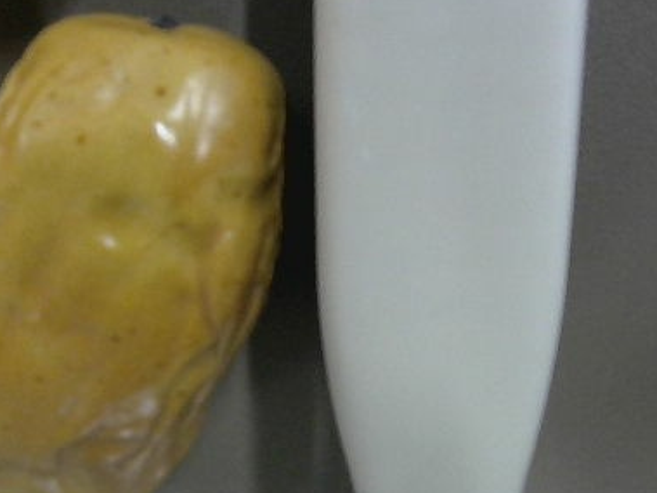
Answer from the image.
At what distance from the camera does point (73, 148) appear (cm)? 12.2 cm
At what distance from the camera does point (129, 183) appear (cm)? 12.2 cm
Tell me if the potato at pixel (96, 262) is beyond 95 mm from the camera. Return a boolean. true
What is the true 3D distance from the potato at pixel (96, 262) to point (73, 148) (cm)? 1.7 cm
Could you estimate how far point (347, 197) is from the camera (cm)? 11.2 cm
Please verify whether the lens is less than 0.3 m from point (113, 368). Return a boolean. true
